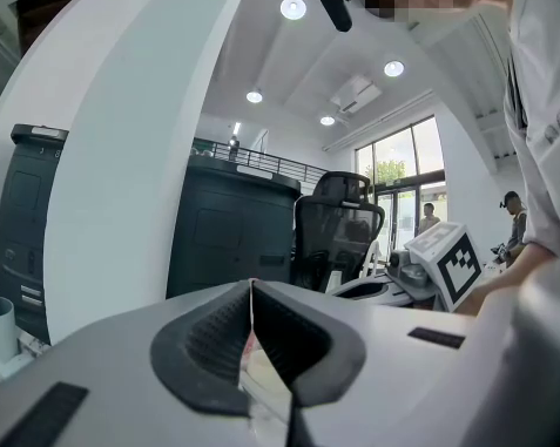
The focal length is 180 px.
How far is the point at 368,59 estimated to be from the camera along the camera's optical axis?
3.25 meters

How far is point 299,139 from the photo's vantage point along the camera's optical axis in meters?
5.86

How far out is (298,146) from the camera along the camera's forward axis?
232.07 inches

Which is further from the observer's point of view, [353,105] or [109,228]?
[353,105]

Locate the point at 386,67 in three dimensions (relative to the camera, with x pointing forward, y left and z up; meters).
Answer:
(3.248, -2.944, 3.773)

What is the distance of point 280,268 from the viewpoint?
706mm

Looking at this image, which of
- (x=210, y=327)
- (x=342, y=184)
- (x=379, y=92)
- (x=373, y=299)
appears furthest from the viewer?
(x=379, y=92)

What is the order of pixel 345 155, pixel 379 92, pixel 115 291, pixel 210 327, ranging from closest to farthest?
1. pixel 210 327
2. pixel 115 291
3. pixel 379 92
4. pixel 345 155

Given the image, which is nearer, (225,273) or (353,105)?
(225,273)

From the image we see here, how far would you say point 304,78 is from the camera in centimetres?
403.8

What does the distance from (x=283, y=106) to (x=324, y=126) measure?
178.7 cm

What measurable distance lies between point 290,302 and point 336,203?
2.805 feet

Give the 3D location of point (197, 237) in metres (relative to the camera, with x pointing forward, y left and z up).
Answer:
(0.535, 0.263, -0.051)

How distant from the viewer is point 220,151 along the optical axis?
202.73 inches

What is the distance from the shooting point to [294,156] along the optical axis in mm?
5932

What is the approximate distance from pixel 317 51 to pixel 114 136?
17.304ft

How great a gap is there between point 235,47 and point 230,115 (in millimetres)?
2095

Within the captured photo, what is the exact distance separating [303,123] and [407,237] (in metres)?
4.94

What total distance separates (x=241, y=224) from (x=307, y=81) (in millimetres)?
5519

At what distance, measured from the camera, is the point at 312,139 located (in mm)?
6025

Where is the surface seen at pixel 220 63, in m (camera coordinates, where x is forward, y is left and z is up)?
(3.612, 1.543, 4.537)

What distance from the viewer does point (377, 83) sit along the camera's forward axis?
391.9 cm

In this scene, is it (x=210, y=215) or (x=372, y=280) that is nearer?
(x=372, y=280)
